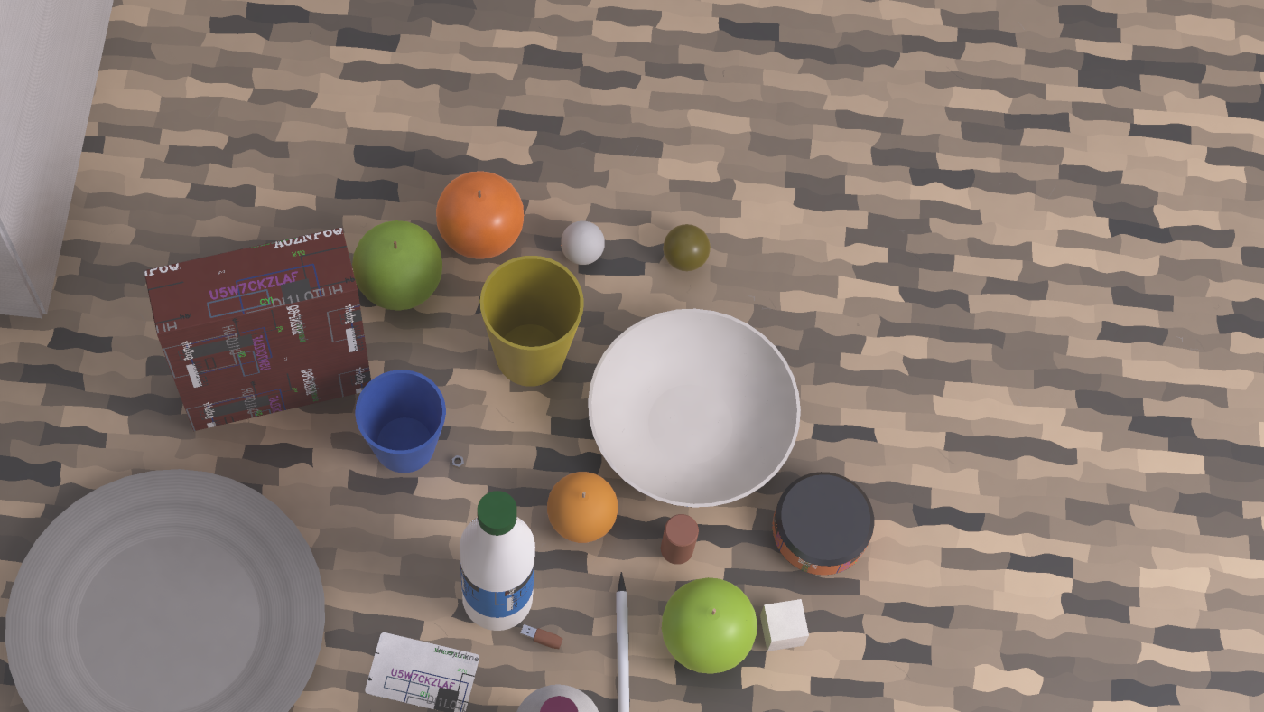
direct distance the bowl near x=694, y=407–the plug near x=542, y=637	0.25 m.
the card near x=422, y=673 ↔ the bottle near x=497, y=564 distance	0.18 m.
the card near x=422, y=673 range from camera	1.78 m.
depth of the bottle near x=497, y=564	1.65 m.
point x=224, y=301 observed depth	1.66 m.
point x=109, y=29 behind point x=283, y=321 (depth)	0.31 m.
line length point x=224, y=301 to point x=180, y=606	0.29 m.
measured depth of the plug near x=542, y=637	1.78 m.
